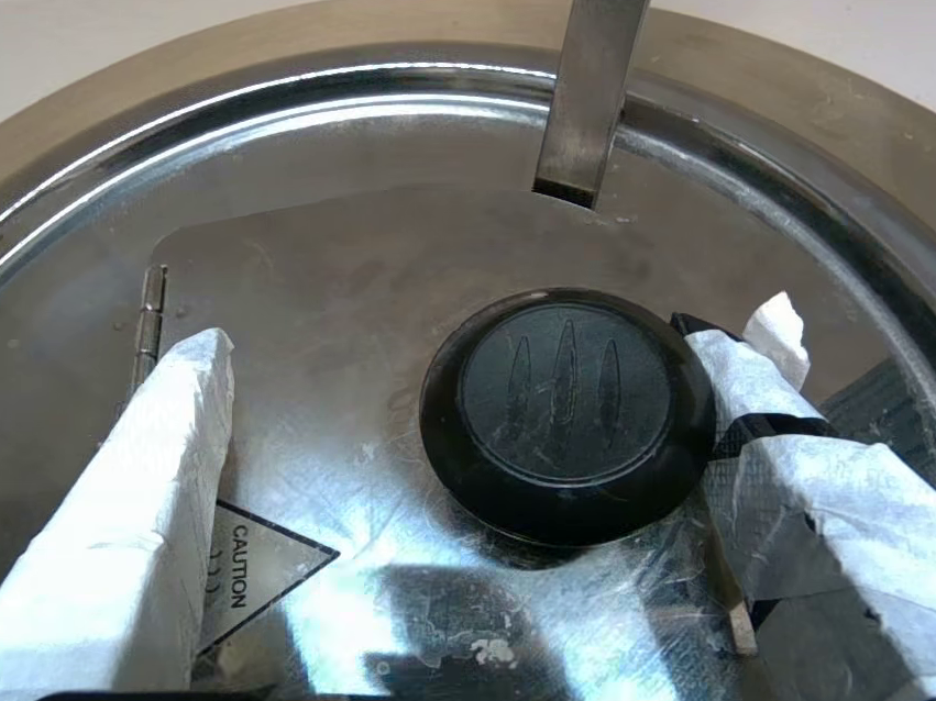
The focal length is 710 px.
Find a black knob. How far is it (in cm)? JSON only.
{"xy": [568, 409], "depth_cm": 9.5}
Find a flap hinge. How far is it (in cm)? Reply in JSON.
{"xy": [150, 321], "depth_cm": 14.8}
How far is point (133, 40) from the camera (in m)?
0.209
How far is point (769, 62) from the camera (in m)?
0.171
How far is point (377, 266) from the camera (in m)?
0.141
